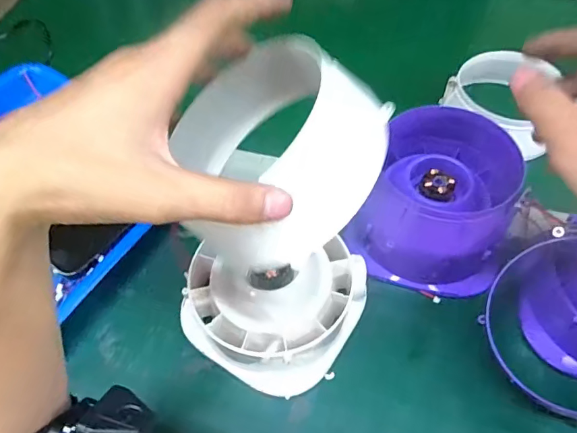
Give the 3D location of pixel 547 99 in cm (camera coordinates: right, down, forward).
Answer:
(13.0, -5.9, 22.7)

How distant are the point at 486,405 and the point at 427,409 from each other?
44 millimetres

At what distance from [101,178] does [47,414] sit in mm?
132

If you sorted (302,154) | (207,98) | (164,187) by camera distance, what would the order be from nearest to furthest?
(164,187) < (302,154) < (207,98)

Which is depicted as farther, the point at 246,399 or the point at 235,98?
the point at 246,399

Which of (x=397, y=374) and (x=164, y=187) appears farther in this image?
(x=397, y=374)

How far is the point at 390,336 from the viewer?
0.370m

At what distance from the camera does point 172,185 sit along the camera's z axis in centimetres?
17.9

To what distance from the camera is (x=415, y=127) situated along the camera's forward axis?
15.02 inches

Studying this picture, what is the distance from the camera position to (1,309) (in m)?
0.187

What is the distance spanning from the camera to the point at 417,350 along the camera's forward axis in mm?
365

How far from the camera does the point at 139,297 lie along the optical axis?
39.3 cm

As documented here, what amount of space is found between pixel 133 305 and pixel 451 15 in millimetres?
613

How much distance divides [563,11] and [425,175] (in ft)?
1.594

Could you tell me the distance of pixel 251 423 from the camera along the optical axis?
13.25 inches

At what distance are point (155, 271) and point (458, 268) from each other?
265 millimetres

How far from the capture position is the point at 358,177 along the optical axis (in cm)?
22.4

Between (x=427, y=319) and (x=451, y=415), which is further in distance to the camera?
(x=427, y=319)

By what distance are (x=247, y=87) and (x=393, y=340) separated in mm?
230

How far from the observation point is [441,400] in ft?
1.126

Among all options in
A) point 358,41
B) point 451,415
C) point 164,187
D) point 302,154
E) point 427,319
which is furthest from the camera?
point 358,41

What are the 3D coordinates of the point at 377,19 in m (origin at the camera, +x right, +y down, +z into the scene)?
(0.139, -0.310, 0.707)

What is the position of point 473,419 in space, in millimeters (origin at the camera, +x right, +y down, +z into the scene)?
(137, 151, 335)
